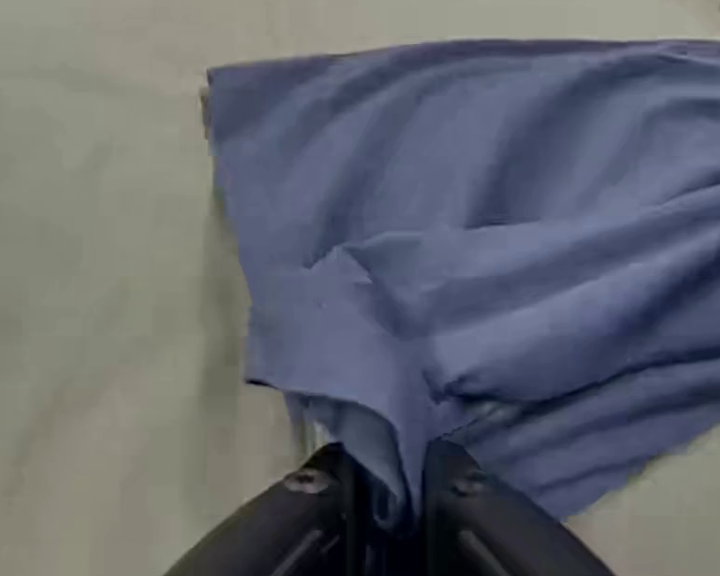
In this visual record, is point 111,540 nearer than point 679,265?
Yes

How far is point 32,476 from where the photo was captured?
6.09 inches

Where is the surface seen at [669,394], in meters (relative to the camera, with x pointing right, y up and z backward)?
(0.103, -0.039, -0.158)

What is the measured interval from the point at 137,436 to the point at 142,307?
0.174 feet

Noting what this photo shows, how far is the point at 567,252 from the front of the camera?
0.587 feet

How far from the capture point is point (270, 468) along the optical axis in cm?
16.2

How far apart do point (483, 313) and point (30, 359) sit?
0.17m

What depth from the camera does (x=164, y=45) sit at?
31.9 centimetres

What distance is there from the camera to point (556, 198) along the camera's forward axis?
7.94 inches

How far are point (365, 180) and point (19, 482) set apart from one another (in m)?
0.17

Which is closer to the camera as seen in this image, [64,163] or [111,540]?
[111,540]

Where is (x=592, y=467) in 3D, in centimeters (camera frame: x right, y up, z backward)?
(6.8, -5.5, -14.5)

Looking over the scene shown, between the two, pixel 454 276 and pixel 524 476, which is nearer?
pixel 524 476

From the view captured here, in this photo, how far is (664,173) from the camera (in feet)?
0.68

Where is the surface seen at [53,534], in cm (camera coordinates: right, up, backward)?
(-9.8, -8.2, -14.4)

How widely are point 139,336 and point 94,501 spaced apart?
64mm

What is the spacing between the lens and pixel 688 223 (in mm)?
179

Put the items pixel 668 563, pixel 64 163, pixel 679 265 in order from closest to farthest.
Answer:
pixel 668 563, pixel 679 265, pixel 64 163

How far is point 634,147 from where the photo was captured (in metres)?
0.22

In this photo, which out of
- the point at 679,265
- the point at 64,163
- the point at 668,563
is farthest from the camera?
the point at 64,163

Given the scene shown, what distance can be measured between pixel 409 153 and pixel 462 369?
0.10 meters

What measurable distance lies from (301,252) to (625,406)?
12.8 cm

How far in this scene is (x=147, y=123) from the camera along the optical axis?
0.27m
